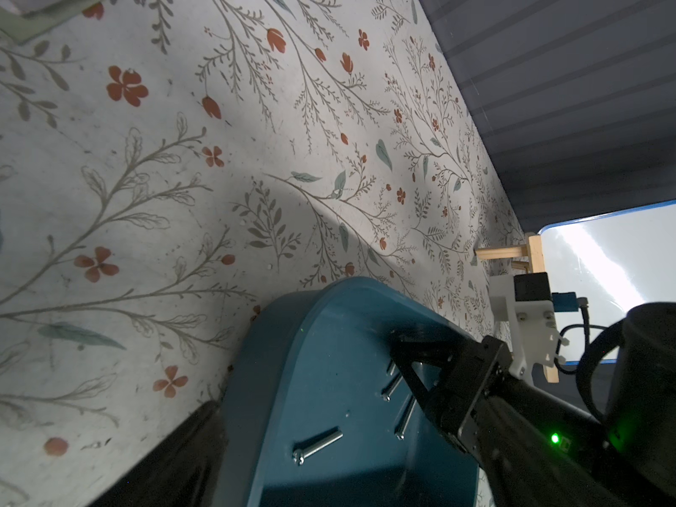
Operator: Let me know the depth of pixel 664,72.
Robot: 0.357 m
Operator: Quick one: depth of pixel 44,236?
Robot: 0.116 m
Operator: Between pixel 308,380 and pixel 73,23, which is at greater depth?
Robot: pixel 308,380
Operator: Check if pixel 249,464 is closer to camera than pixel 185,295. Answer yes or no.
Robot: yes
Operator: Find the depth of pixel 233,35.
Robot: 0.174 m
